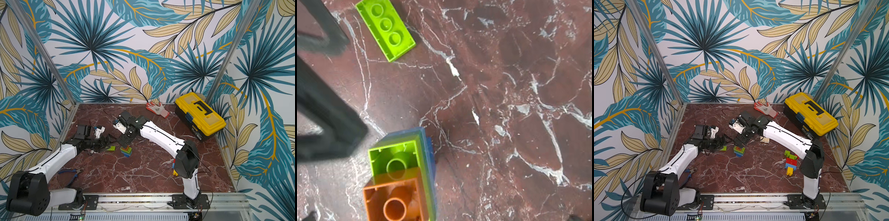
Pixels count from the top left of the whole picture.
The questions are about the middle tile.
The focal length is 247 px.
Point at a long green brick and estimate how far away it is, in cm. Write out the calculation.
Position in the image: (385, 30)
Opposite edges: (371, 33), (399, 16)
Size in the image = sqrt((399 - 371)^2 + (33 - 16)^2) = 33 px
Actual size ≈ 3.2 cm
Depth = focal length * actual size / size in the image = 247 * 3.2 / 33 = 24.0 cm
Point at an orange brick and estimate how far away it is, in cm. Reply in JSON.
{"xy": [394, 210], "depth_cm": 14.3}
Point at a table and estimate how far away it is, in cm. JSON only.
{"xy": [588, 24], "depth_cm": 25.2}
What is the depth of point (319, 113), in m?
0.081
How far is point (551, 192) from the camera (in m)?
0.253
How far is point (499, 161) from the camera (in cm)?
25.5
